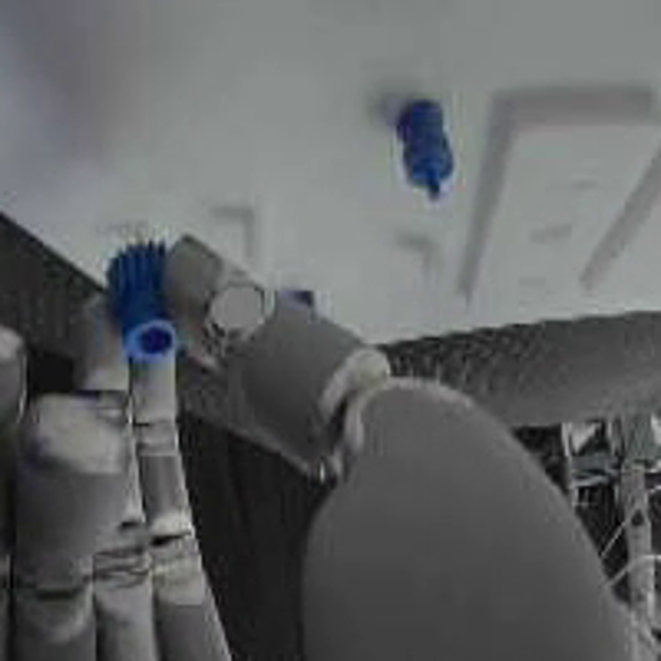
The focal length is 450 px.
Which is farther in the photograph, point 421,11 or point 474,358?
point 474,358

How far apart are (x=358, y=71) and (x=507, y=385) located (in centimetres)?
35.9

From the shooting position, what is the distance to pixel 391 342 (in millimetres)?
298

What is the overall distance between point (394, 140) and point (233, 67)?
0.053 m

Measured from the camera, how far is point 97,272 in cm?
17.3

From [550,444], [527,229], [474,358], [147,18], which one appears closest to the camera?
[147,18]

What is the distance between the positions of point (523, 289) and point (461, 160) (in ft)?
0.344

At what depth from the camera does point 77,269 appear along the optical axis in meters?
0.174

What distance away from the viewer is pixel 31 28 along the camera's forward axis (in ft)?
0.268

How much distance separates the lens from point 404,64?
114 mm

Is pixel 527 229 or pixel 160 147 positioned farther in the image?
pixel 527 229

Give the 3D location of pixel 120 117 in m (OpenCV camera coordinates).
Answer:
(-0.055, -0.050, 0.112)

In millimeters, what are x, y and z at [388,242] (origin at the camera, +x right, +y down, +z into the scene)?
(24, -30, 190)

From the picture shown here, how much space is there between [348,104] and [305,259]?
0.076 m

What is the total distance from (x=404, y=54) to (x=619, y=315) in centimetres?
24.5

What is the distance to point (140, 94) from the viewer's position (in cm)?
10.8

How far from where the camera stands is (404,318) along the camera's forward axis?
0.869 feet

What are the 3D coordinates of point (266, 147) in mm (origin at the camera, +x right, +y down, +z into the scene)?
(-18, -46, 135)

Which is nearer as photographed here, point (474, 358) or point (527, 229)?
point (527, 229)

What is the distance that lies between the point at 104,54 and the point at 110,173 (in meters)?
0.041

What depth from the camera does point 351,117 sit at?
0.423 ft

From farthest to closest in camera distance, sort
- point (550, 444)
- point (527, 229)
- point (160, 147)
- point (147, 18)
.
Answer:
1. point (550, 444)
2. point (527, 229)
3. point (160, 147)
4. point (147, 18)

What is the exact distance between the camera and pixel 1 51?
0.083 m
